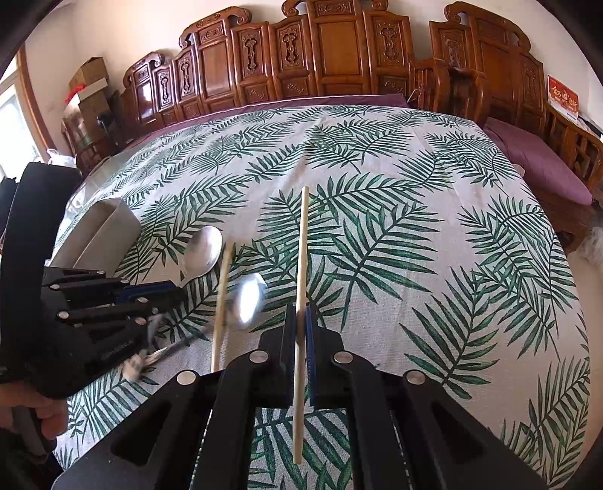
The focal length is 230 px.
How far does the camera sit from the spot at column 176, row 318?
The depth is 172 mm.
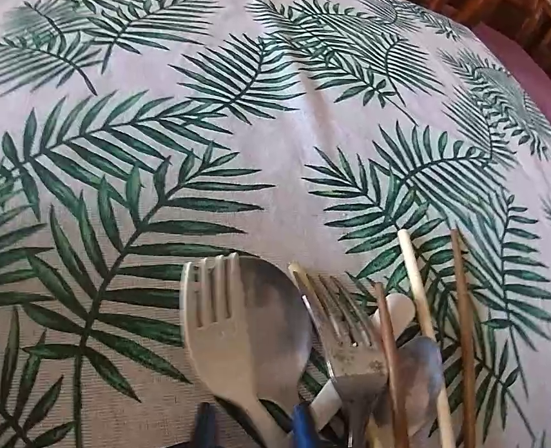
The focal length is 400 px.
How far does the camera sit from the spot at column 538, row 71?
The depth is 942 mm.
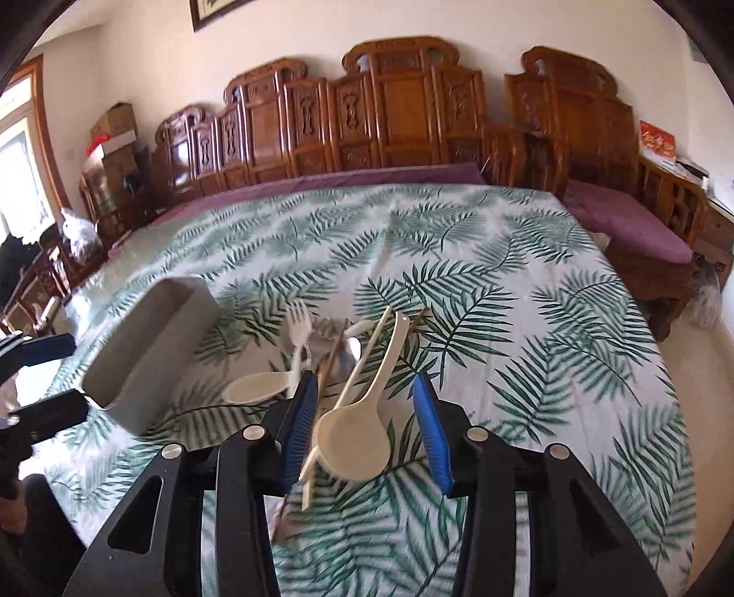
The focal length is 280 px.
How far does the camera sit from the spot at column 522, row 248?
The depth is 354 mm.
